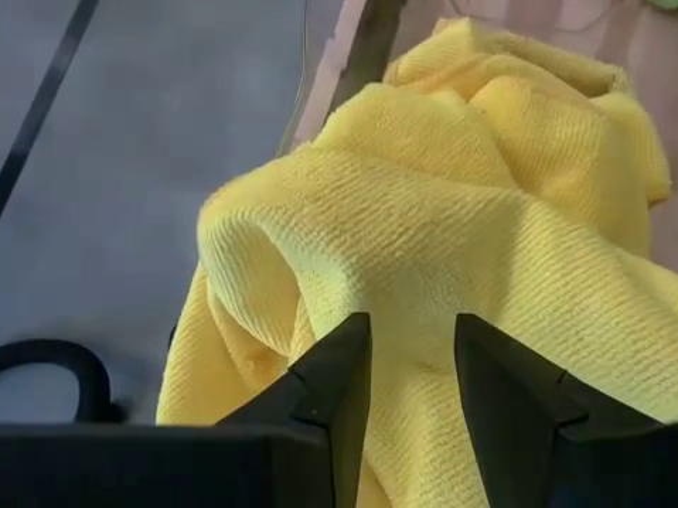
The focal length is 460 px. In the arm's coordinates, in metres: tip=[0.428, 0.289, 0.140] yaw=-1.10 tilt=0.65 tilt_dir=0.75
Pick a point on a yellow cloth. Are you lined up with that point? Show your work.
Yellow cloth: pixel (456, 204)
Going straight down, the gripper lands at: (433, 348)
Gap right in the image ≈ 0.010 m
Gap up in the image ≈ 0.041 m
Image right, in the arm's axes = (cos(yaw), sin(yaw)) = (cos(-1.10), sin(-1.10)) = (0.454, -0.891)
Image up, in the arm's axes = (-sin(yaw), cos(yaw)) = (0.891, 0.454)
Move = gap right × image right + gap up × image up = 0.010 × (0.454, -0.891) + 0.041 × (0.891, 0.454) = (0.041, 0.010) m
Target = tip + move = (0.428, 0.289) + (0.041, 0.010) = (0.469, 0.299) m
Distance to move = √(0.041² + 0.010²) = 0.042 m
Lined up (within 0.02 m)? 0.042 ≥ 0.02, so no
